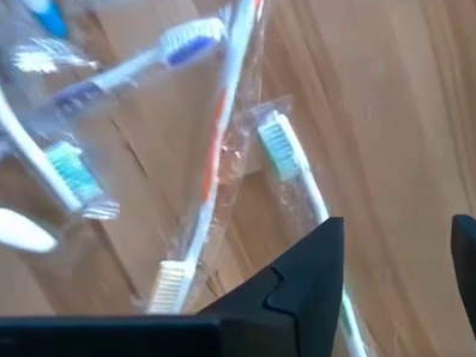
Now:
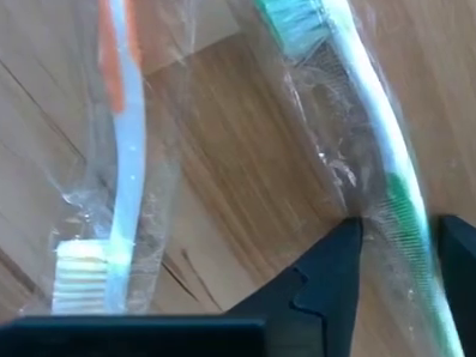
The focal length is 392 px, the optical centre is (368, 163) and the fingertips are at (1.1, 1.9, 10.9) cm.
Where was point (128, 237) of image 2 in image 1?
[195, 260]
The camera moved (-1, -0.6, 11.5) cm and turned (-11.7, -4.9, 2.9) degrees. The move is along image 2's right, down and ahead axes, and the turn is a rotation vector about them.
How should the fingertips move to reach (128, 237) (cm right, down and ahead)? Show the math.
Same point in image 1: (195, 260)
Lens distortion: small
Corrected for the turn = (195, 260) rotated by (11.7, 4.9, -2.9) degrees = (241, 184)
Parallax in x = 241 - 128 = 113 px
Pixels from centre = 241 - 368 = -127 px
Depth = (focal length * move right - pixels from centre * move ahead) / parallax = (392 * (-1) - (-127) * 11.5) / 113 = (-392 - (-1460.5)) / 113 = 1068.5 / 113 = 9.5 cm
Right of the camera = (x - centre x) * depth / focal length = (128 - 368) * 9.5 / 392 = -5.8 cm
Down from the camera = (y - centre y) * depth / focal length = (237 - 163) * 9.5 / 392 = 1.8 cm
Offset = (right, down, depth) - fingertips = (-5.8, 1.8, 9.5) - (1.1, 1.9, 10.9) = (-6.9, -0.1, -1.4) cm
Would closing now pinch that exact spot? no
